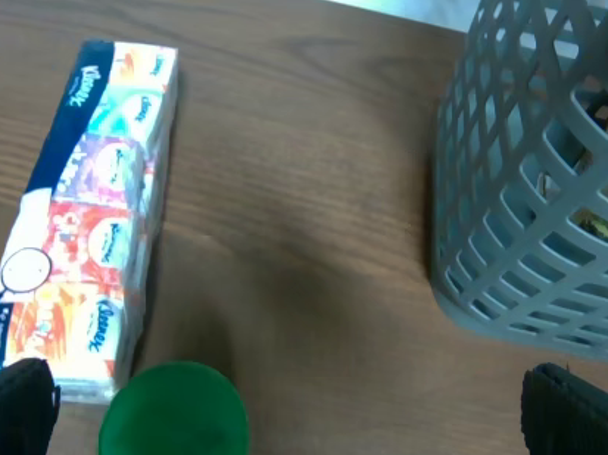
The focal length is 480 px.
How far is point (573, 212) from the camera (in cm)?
20.2
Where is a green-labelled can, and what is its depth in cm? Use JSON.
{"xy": [174, 429], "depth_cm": 21.1}
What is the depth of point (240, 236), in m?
0.365
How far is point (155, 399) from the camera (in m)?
0.215
